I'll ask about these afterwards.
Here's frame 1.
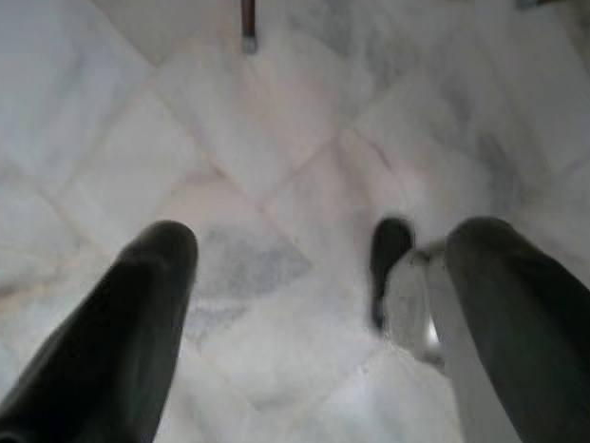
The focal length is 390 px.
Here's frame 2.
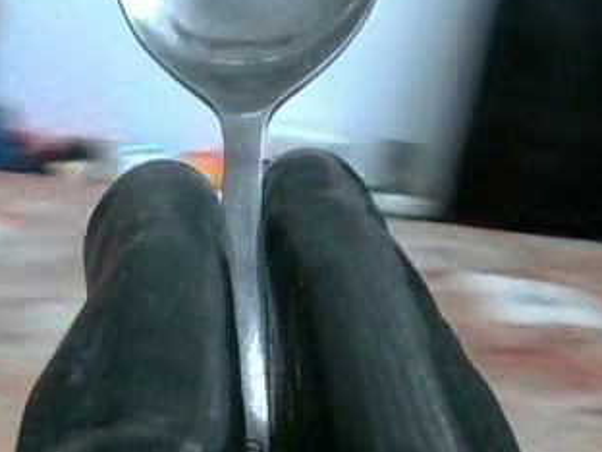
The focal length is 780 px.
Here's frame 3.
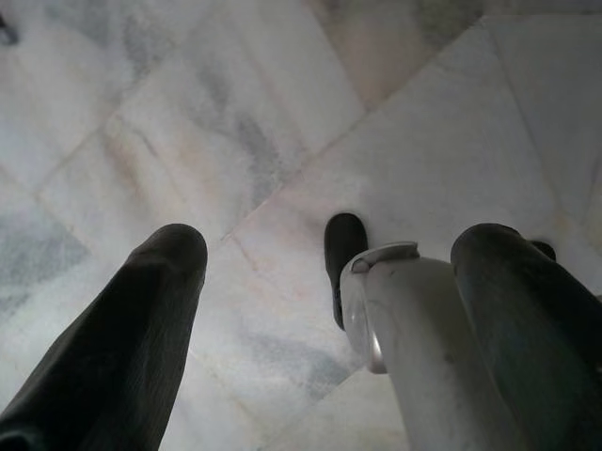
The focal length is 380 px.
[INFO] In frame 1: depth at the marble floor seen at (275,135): 61.4 cm.
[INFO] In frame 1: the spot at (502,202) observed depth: 60.4 cm.
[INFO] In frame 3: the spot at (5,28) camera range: 58.4 cm.
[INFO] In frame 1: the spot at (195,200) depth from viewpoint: 62.7 cm.
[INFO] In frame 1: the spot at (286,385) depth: 63.8 cm.
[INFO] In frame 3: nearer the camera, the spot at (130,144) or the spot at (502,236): The spot at (502,236).
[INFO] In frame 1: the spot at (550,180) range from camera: 59.9 cm.
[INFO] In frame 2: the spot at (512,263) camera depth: 81.5 cm.
